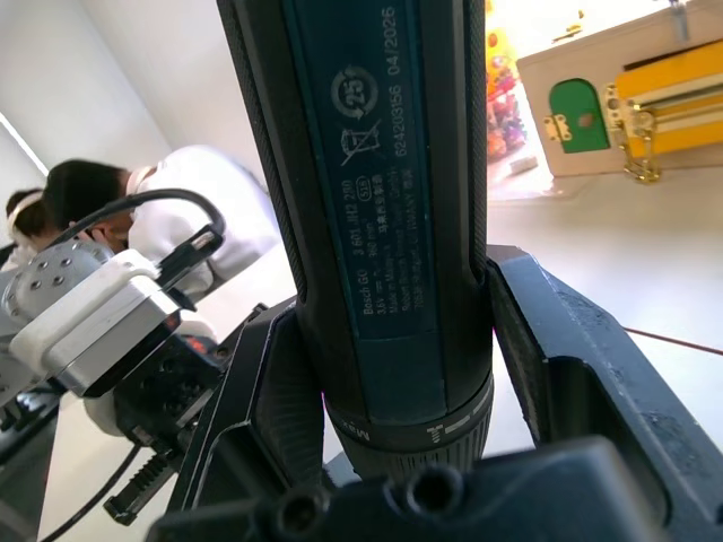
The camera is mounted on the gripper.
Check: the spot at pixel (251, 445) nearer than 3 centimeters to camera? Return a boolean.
False
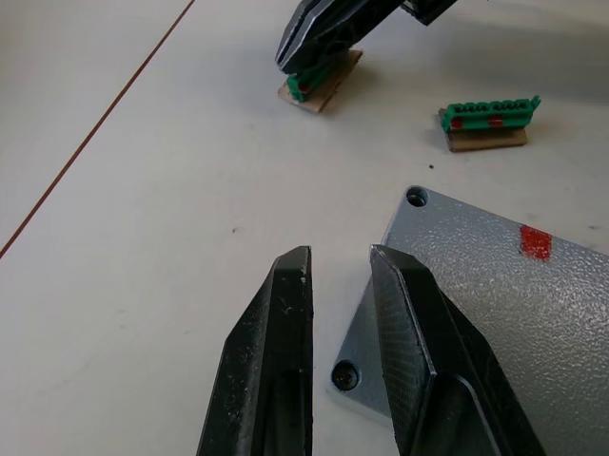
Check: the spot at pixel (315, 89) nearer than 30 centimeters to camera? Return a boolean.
True
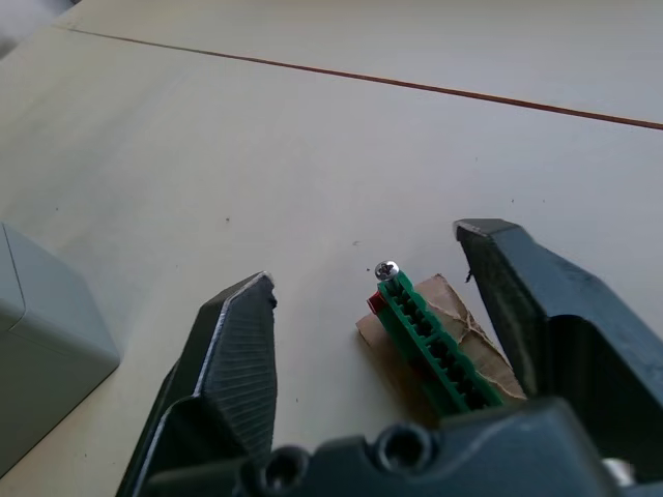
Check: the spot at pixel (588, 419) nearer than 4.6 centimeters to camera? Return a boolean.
False
